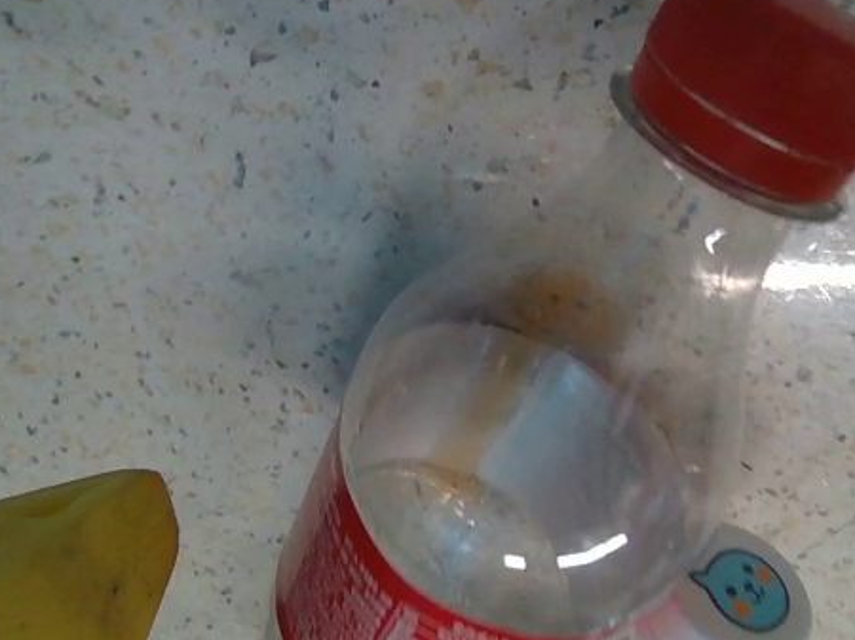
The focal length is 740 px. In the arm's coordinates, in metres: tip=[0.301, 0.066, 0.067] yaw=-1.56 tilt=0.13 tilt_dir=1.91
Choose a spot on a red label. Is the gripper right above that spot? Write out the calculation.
Red label: at (363, 635)
Spot straight below the gripper: (574, 277)
Offset right in the picture ~ -0.026 m
Offset up in the picture ~ -0.029 m
Picture right, in the arm's axes = (cos(yaw), sin(yaw)) = (cos(-1.56), sin(-1.56)) = (0.011, -1.000)
Picture up, in the arm's axes = (-sin(yaw), cos(yaw)) = (1.000, 0.011)
Move = offset right * picture right + offset up * picture up = -0.026 * (0.011, -1.000) + (-0.029) * (1.000, 0.011) = (-0.029, 0.026) m
Goal = tip + move = (0.301, 0.066) + (-0.029, 0.026) = (0.272, 0.092) m
Distance to move = sqrt((-0.029)**2 + 0.026**2) = 0.039 m
Lined up (within 0.02 m)? 0.039 >= 0.02, so no
